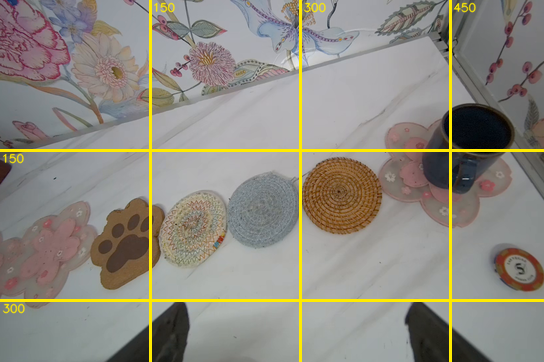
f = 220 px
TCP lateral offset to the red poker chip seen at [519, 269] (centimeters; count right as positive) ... 23
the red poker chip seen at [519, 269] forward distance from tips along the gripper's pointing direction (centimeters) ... 10
